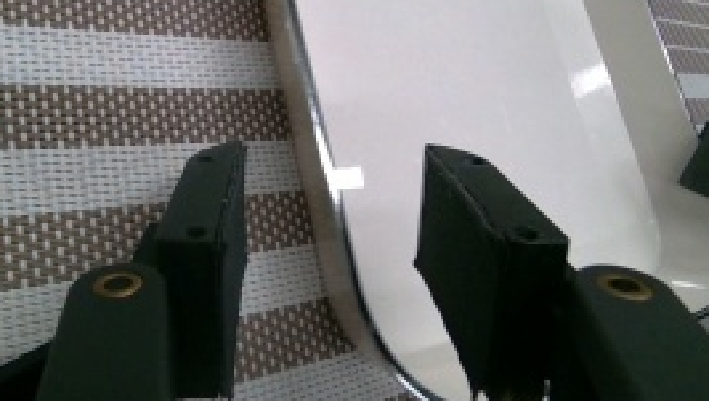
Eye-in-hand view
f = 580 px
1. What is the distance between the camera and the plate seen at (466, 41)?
6.7 inches
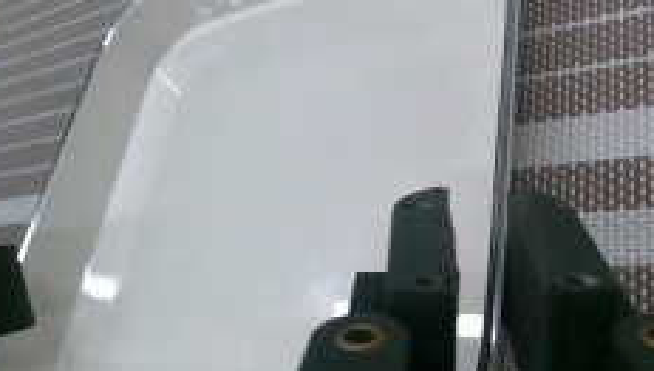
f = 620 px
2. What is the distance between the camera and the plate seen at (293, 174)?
6.7 inches
